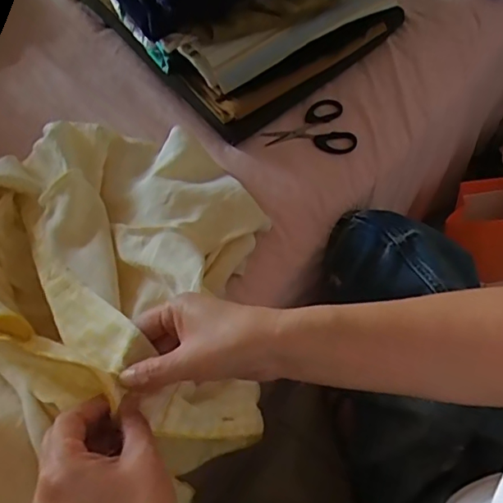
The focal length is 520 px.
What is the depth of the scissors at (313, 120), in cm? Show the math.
Edges: (260, 137), (357, 137)
True size across the view ≈ 10.9 cm
Apparent size = 357 - 260 = 97 px
Distance = focal length · true size / apparent size = 520 · 10.9 / 97 = 58.4 cm
